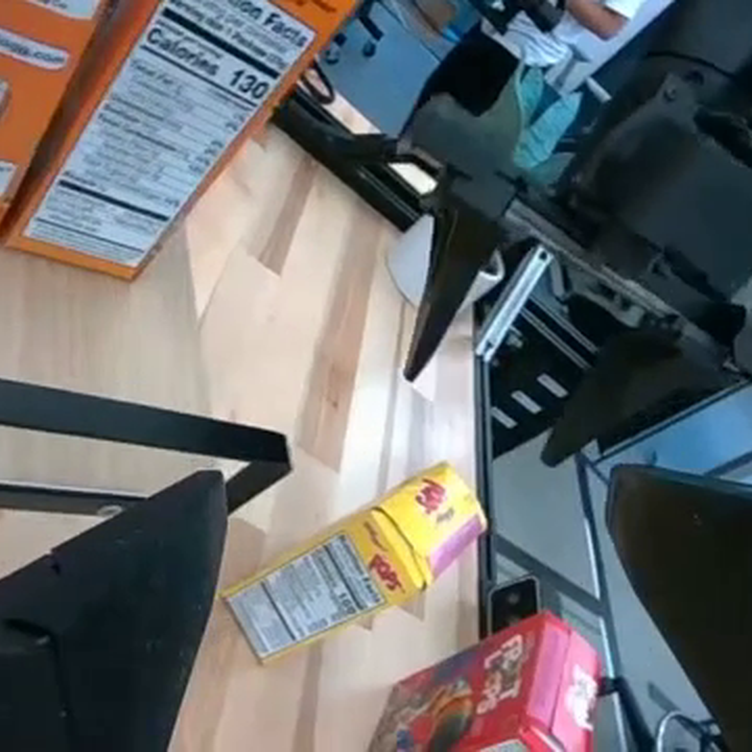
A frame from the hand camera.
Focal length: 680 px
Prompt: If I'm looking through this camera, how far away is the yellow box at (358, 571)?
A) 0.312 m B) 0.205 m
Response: A

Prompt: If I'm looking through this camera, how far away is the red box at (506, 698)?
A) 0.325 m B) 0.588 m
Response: A

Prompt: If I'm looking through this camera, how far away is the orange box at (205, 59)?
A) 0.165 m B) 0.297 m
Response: A

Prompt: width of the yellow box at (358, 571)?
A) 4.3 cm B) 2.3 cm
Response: A

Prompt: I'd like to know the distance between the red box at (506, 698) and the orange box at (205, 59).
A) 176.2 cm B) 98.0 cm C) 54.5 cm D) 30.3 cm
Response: D

